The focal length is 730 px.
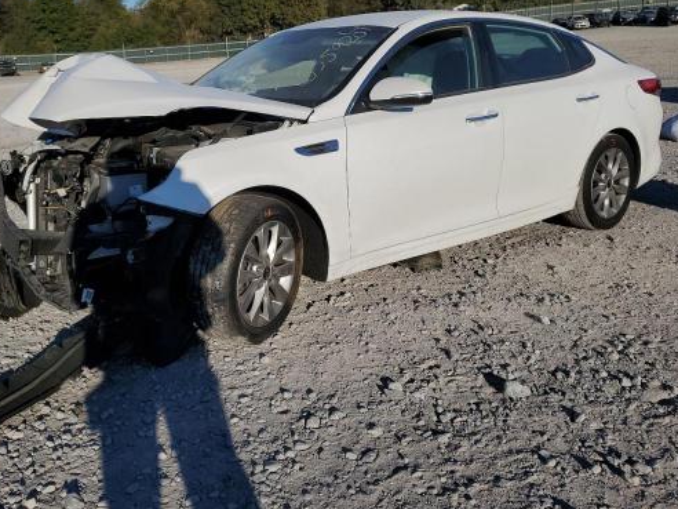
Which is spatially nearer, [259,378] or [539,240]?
[259,378]

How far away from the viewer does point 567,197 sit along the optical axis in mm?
5462

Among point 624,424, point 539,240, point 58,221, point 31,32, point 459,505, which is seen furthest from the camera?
point 31,32

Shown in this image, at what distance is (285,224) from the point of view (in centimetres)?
393

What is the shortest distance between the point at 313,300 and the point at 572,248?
2.10 metres

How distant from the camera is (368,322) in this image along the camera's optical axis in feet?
14.1

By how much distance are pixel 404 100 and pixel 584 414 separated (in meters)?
1.88

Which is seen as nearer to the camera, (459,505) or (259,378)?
(459,505)

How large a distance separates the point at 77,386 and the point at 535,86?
357 centimetres

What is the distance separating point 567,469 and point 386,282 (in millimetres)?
2193

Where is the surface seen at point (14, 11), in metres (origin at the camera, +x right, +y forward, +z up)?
(-33.24, 72.44, 24.83)

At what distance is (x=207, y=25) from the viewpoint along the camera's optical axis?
7243cm

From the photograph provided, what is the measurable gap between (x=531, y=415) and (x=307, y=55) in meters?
2.73

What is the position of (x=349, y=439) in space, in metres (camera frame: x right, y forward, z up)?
(0.04, 3.12, -0.78)

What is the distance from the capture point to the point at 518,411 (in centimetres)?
330

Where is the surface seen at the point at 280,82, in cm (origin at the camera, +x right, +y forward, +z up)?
(-38, 464, 111)

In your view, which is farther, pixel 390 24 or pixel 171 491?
pixel 390 24

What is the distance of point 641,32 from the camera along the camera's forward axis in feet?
150

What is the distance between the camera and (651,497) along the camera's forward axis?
8.90 feet

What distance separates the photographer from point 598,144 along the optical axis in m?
5.55

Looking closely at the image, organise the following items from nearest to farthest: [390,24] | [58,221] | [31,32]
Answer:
[58,221] → [390,24] → [31,32]

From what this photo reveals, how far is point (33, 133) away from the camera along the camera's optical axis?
1342cm

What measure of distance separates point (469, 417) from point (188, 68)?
1663 inches
